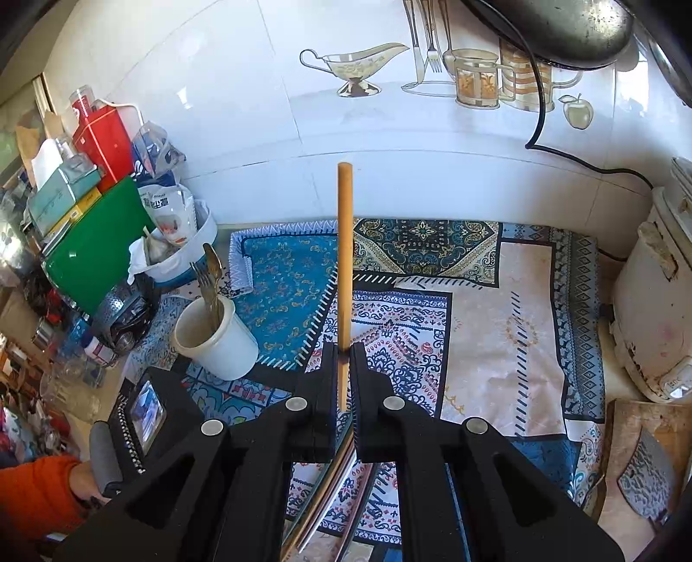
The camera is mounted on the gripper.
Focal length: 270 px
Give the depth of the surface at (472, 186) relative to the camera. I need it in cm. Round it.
~31 cm.
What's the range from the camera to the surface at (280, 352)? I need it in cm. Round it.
~35 cm.
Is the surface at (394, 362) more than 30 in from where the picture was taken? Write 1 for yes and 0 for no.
0
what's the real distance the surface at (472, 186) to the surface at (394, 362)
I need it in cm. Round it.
~25 cm.
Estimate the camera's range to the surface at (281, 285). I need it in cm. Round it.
~44 cm.
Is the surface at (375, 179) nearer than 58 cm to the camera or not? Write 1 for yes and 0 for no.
1
